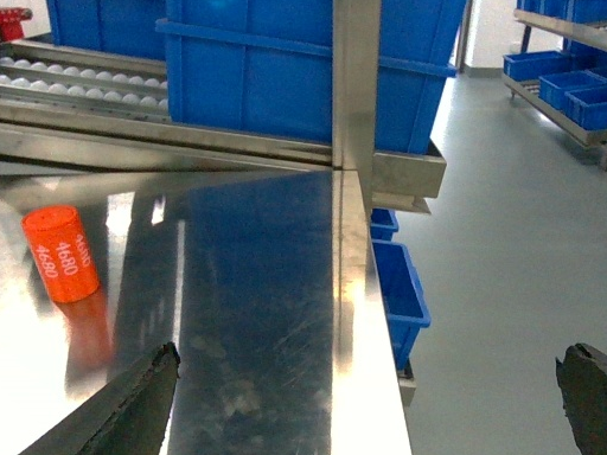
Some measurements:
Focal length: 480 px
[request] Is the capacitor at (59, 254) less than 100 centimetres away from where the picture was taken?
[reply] Yes.
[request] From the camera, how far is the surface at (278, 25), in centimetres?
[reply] 75.6
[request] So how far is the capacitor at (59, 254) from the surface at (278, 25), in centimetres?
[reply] 49.9
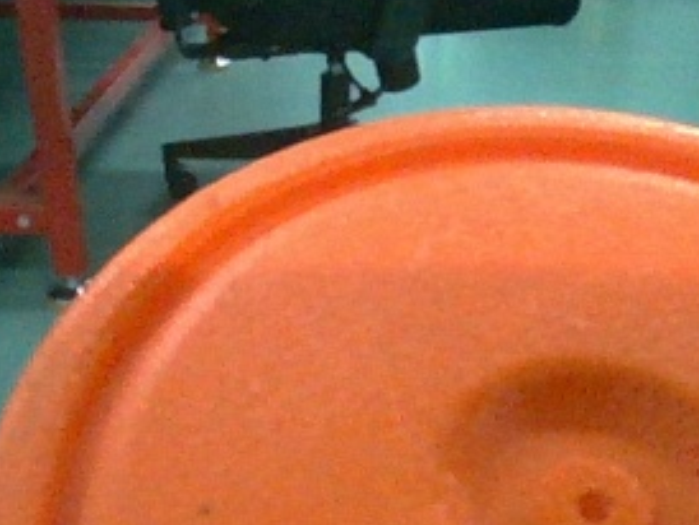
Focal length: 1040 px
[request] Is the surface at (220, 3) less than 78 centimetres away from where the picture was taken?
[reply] No.
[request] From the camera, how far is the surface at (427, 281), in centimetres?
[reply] 7.4
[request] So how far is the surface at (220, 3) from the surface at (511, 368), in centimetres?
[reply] 140.1
